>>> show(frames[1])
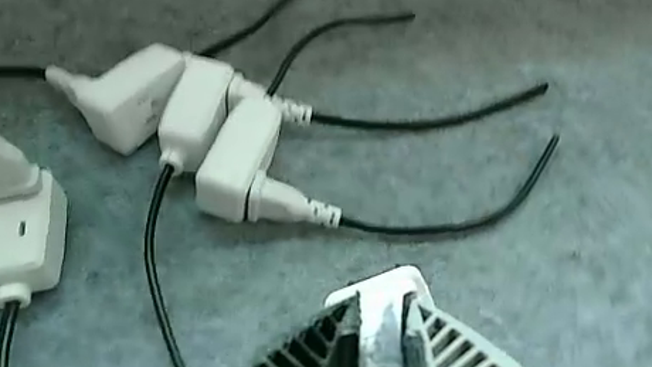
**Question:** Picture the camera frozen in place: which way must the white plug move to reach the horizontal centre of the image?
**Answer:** right

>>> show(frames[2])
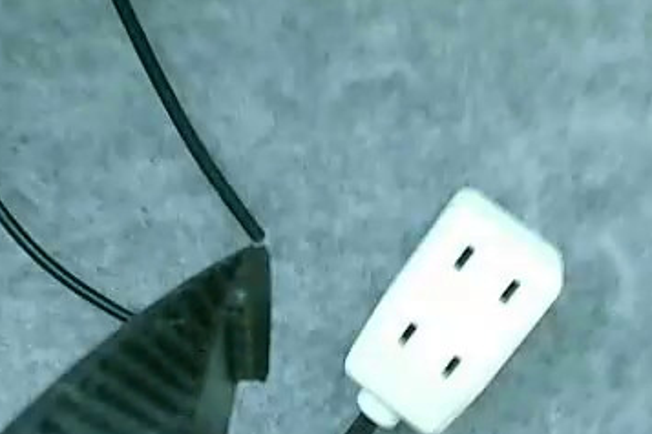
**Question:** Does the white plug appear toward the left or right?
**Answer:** right

